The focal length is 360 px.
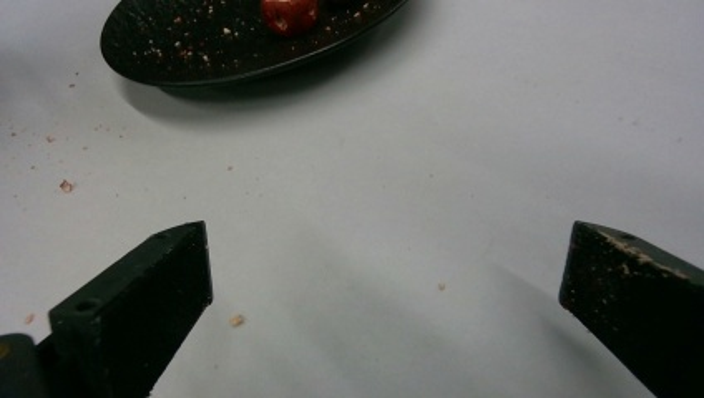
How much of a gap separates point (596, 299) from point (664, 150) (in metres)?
0.094

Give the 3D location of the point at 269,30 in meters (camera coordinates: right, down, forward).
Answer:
(-0.048, -0.100, 0.214)

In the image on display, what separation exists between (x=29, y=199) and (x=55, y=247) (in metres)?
0.044

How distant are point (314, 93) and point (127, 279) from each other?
14.6 cm

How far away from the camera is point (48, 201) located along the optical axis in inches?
6.83

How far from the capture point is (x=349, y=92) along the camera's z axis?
18.4 cm

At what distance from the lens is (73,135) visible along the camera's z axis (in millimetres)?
204

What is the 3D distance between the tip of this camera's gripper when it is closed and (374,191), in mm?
32

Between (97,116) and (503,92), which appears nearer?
(503,92)

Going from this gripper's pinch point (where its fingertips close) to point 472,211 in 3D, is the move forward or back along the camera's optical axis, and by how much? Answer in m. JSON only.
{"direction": "forward", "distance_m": 0.018}

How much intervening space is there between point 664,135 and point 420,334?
0.120m

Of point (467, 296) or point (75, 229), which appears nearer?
point (467, 296)

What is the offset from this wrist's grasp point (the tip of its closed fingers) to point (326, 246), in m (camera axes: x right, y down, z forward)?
(-0.018, 0.011, 0.020)

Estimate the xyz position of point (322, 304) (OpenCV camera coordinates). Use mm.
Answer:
(-9, 35, 119)

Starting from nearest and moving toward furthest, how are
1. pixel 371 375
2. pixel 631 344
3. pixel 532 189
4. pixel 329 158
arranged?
pixel 631 344 → pixel 371 375 → pixel 532 189 → pixel 329 158

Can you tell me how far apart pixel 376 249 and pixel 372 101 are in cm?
8.1

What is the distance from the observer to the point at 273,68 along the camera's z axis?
0.166 meters

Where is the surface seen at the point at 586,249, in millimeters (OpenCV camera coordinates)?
(50, 11, 76)

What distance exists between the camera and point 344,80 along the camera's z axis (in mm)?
190

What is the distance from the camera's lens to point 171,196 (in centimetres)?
16.1

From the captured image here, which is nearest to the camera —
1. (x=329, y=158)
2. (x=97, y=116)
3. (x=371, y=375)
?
(x=371, y=375)

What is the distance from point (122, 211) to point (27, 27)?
287 mm

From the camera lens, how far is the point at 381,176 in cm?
14.7

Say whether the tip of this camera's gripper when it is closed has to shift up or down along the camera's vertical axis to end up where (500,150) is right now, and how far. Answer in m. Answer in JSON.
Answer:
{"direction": "up", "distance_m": 0.026}

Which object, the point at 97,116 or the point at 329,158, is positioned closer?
the point at 329,158

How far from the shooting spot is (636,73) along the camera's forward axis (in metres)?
0.156

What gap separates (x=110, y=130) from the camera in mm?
201
